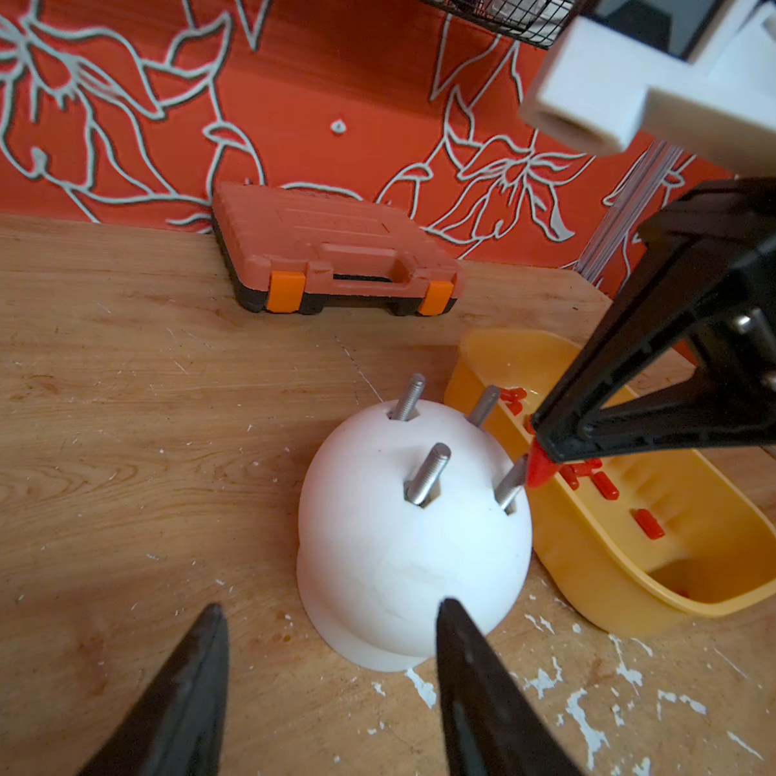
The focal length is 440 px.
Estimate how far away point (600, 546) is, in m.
0.255
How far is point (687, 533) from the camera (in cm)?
34.5
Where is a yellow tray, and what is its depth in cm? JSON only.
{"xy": [637, 583], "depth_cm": 24.3}
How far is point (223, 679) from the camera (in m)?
0.092
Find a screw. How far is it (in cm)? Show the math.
Position in the image: (421, 483)
Opposite edges: (410, 501), (444, 445)
Size in the image = √((444 − 410)² + (501 − 445)²) = 66 px
Actual size ≈ 2.7 cm
Depth = focal length × actual size ÷ size in the image = 440 × 2.7 ÷ 66 = 18.0 cm
